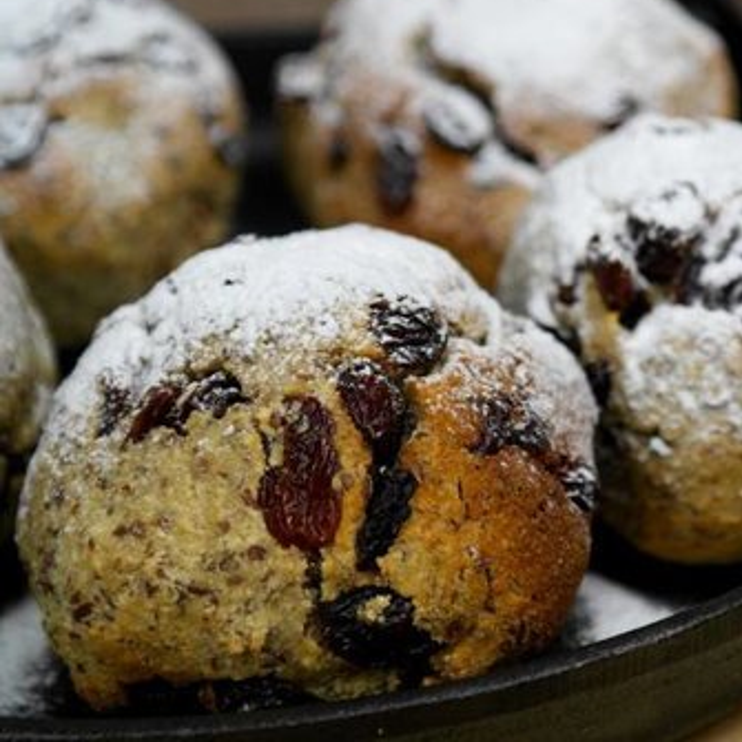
Edge to edge, the raisin bun located at (311, 479) spans seven centimetres.
From where the picture was taken, the raisin bun located at (311, 479) is about twenty-eight centimetres away.
